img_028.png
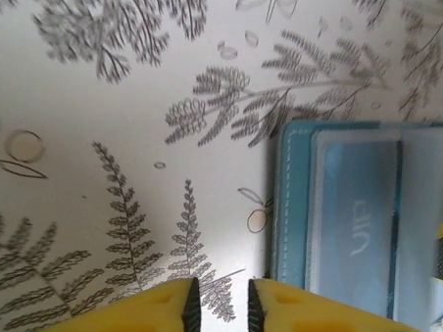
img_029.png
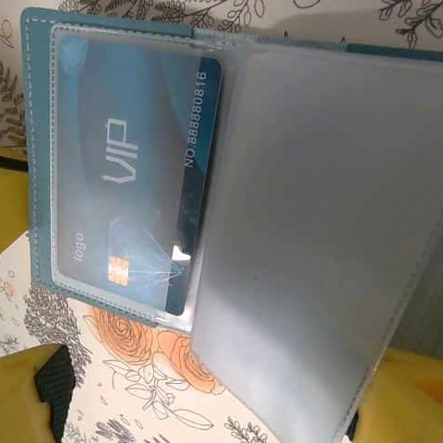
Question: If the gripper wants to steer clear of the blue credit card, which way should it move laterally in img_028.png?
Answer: Left

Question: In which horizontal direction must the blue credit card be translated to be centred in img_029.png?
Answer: Right

